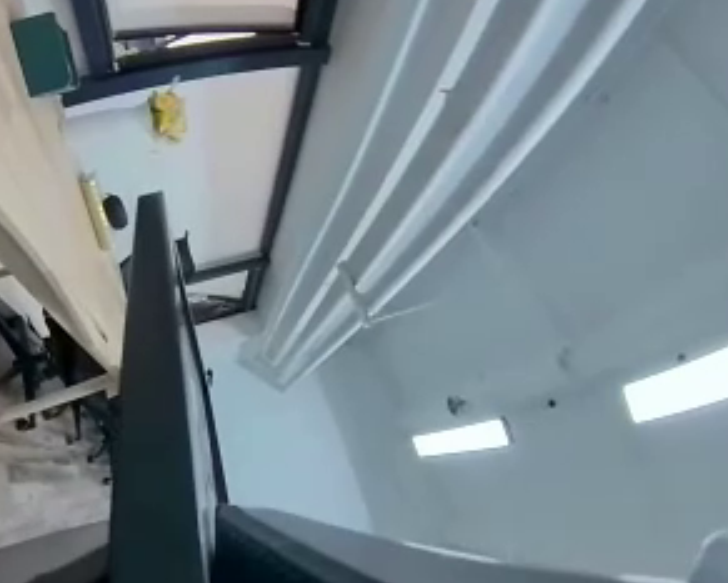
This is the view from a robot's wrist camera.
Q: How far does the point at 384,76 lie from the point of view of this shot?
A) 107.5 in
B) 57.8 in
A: B) 57.8 in
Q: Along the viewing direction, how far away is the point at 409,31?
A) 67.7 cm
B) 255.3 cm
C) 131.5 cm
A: C) 131.5 cm
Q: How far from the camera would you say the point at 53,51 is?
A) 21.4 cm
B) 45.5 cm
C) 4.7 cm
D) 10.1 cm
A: B) 45.5 cm
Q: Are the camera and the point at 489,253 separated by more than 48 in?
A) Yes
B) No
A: A) Yes
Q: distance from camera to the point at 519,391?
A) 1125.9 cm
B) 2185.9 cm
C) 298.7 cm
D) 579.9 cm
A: C) 298.7 cm
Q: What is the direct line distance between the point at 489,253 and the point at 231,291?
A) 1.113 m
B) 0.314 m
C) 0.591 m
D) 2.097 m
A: D) 2.097 m
